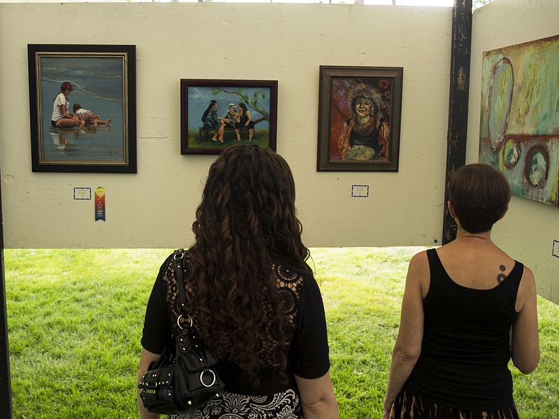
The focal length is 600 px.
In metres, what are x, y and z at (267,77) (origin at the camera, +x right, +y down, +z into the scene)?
(-0.07, -0.80, 3.66)

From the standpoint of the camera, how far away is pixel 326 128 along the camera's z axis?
3.73 m

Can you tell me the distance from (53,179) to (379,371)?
3.22 meters

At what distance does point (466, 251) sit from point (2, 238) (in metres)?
2.71

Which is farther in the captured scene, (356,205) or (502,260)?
(356,205)

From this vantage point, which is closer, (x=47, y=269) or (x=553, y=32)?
(x=553, y=32)

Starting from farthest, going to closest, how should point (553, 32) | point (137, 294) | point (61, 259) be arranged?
point (61, 259) → point (137, 294) → point (553, 32)

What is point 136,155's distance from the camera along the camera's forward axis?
11.9ft

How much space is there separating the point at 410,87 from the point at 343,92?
0.44 metres

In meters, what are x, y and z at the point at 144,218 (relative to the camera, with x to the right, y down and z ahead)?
(-0.85, 0.06, 3.72)

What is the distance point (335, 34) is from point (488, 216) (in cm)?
185

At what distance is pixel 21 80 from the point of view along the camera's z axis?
3515 millimetres

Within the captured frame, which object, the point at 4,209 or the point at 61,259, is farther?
the point at 61,259

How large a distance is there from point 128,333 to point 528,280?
15.4ft

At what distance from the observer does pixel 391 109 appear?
148 inches

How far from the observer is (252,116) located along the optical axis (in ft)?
12.0

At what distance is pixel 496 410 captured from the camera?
230 centimetres

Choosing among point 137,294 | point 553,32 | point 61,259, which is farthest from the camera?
point 61,259

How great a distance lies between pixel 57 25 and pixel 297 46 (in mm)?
1437

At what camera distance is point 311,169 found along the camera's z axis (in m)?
3.78

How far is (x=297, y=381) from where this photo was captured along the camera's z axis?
1881 millimetres

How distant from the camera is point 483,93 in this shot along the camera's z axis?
363cm

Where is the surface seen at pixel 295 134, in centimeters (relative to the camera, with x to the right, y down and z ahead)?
(10, -46, 373)
